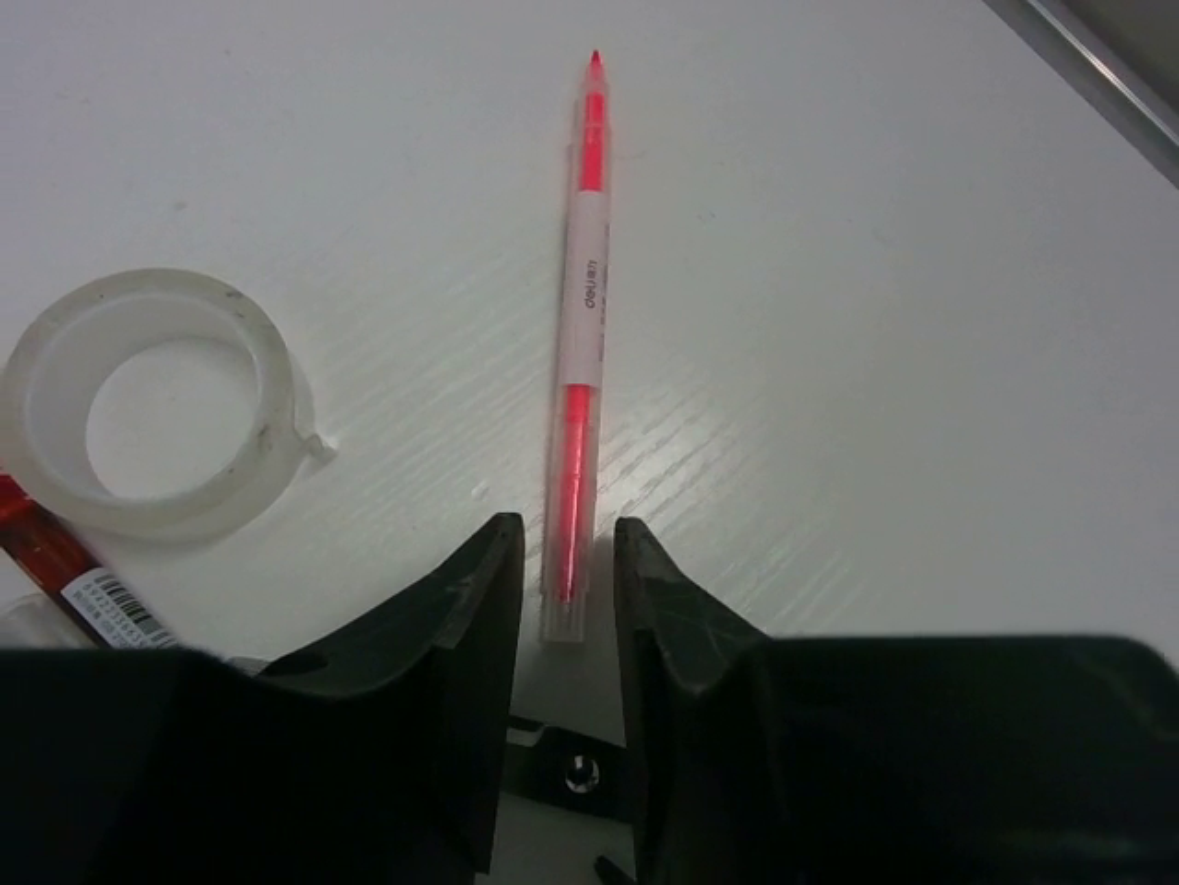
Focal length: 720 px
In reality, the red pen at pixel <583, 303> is 1cm wide.
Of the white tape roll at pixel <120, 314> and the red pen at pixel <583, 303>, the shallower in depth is the white tape roll.
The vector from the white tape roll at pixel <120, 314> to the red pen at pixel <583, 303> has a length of 9cm.
